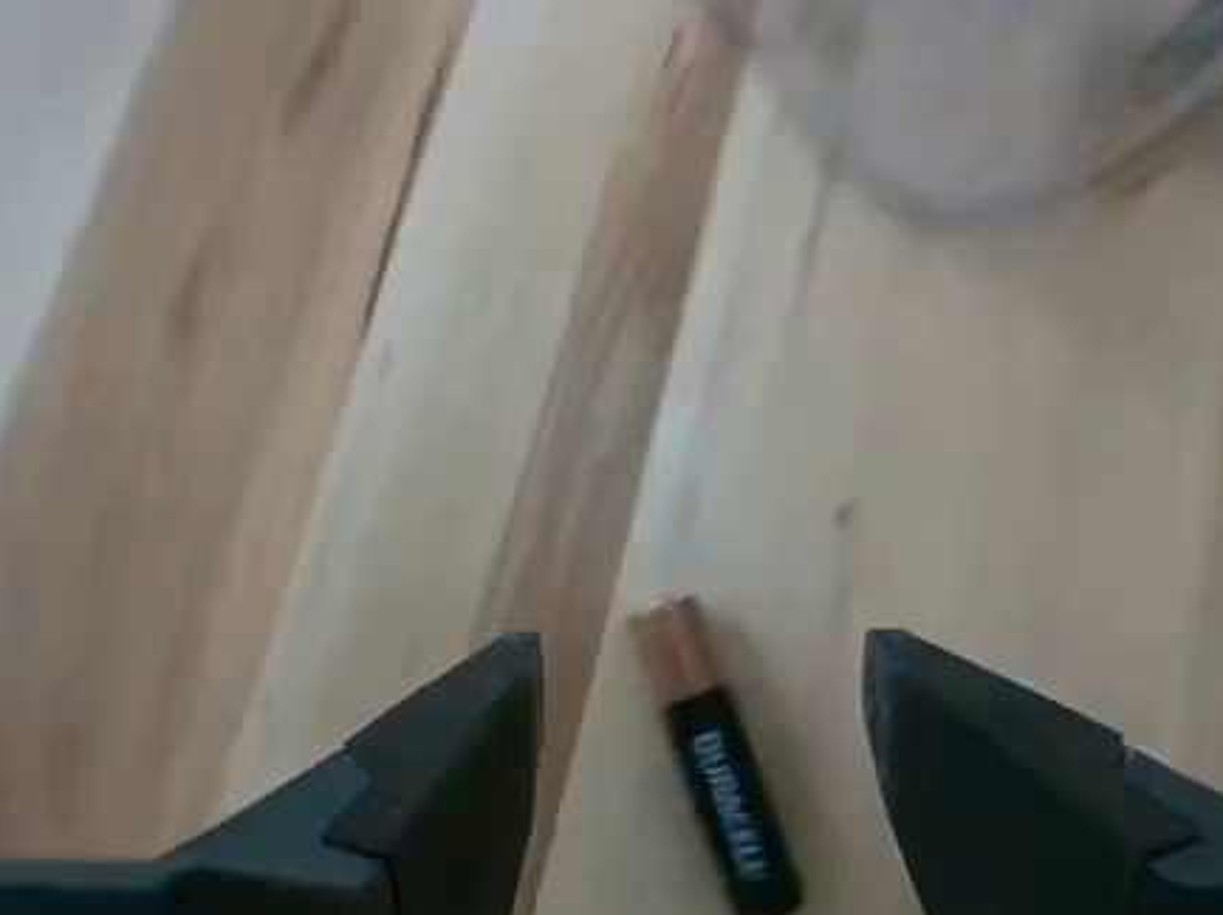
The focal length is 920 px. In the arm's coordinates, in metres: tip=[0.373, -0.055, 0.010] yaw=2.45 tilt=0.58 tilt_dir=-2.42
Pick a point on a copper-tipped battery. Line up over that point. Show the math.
Copper-tipped battery: pixel (718, 761)
Where the gripper would land: (694, 683)
Offset right in the picture ≈ 0.003 m
Offset up in the picture ≈ -0.011 m
Picture right, in the arm's axes = (cos(yaw), sin(yaw)) = (cos(2.45), sin(2.45)) = (-0.770, 0.638)
Picture up, in the arm's axes = (-sin(yaw), cos(yaw)) = (-0.638, -0.770)
Move = offset right × picture right + offset up × picture up = 0.003 × (-0.770, 0.638) + (-0.011) × (-0.638, -0.770) = (0.005, 0.010) m
Goal = tip + move = (0.373, -0.055) + (0.005, 0.010) = (0.378, -0.045) m
Distance to move = √(0.005² + 0.010²) = 0.011 m
Lined up before the move (within 0.02 m)? 0.011 < 0.02, so yes
